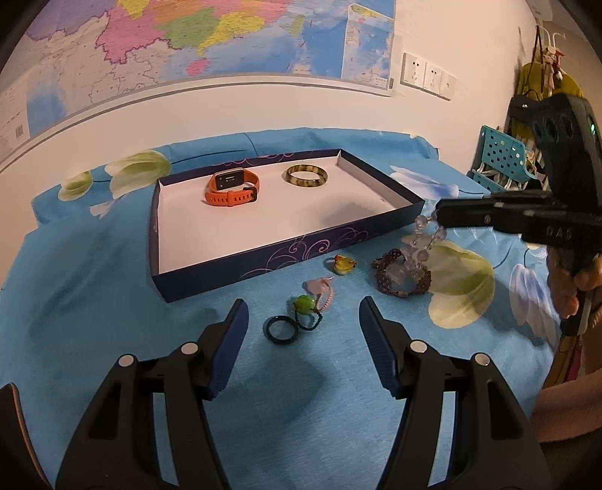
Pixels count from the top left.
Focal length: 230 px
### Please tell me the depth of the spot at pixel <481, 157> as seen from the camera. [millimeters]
755

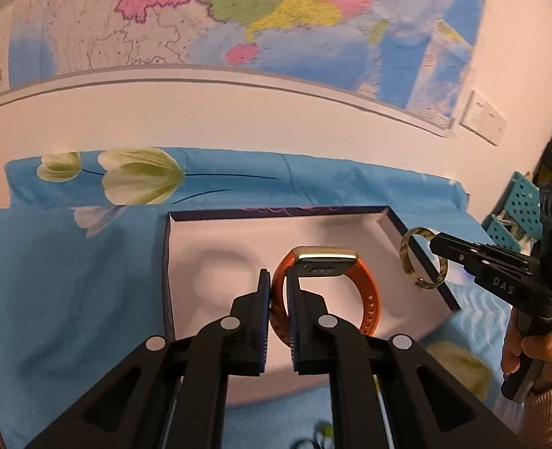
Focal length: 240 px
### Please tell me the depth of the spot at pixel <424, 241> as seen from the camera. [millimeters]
343

